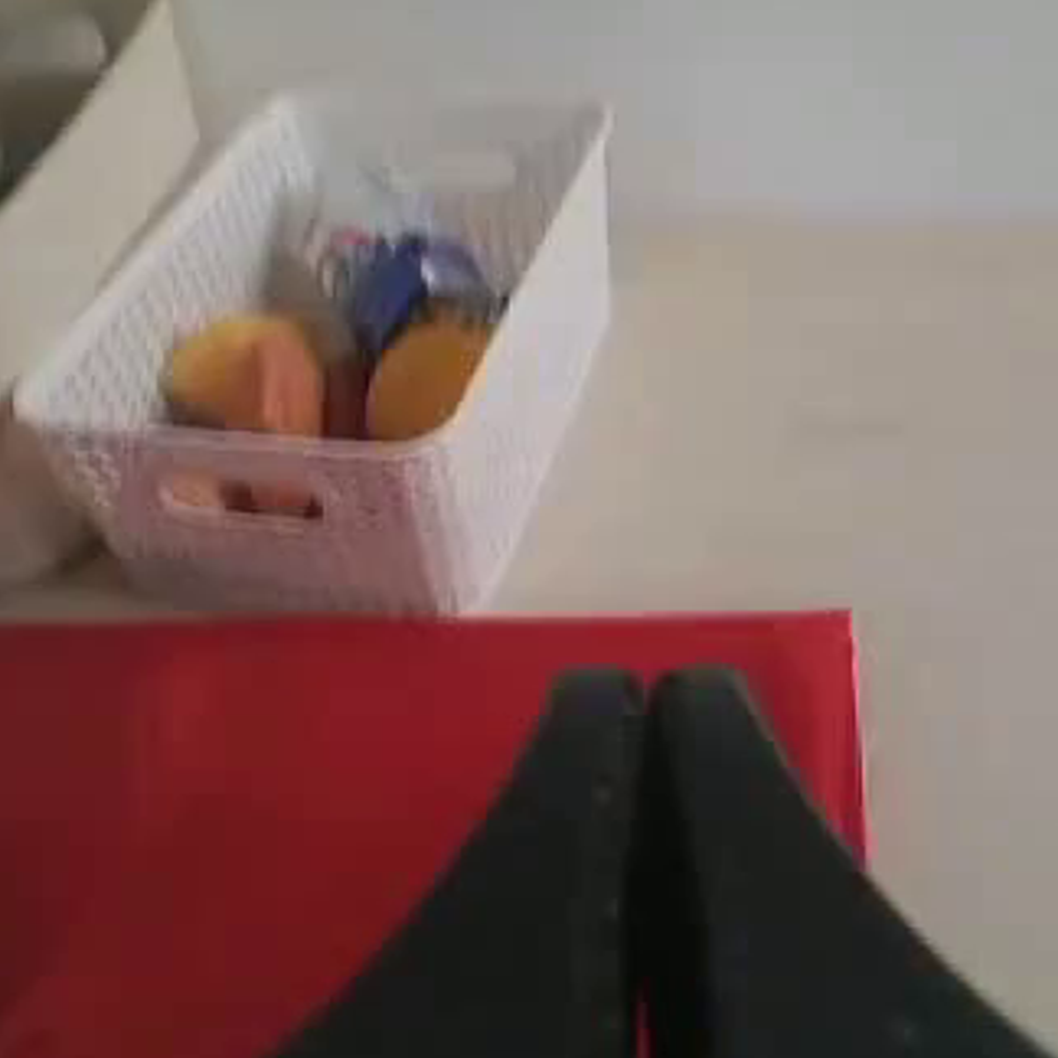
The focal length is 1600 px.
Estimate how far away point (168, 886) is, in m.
0.44
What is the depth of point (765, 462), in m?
0.57
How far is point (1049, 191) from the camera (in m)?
0.67
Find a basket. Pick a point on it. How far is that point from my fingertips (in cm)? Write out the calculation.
Where the fingertips would meet: pixel (658, 789), depth ≈ 12.0 cm
Basket: pixel (416, 524), depth ≈ 48.4 cm
Forward = object depth - fingertip depth = 48.4 - 12.0 = 36.4 cm
Right of the fingertips ≈ -6.8 cm
Down from the fingertips ≈ 2.2 cm
Distance = sqrt(forward^2 + right^2 + down^2) = sqrt(36.4^2 + (-6.8)^2 + 2.2^2) = 37.1 cm
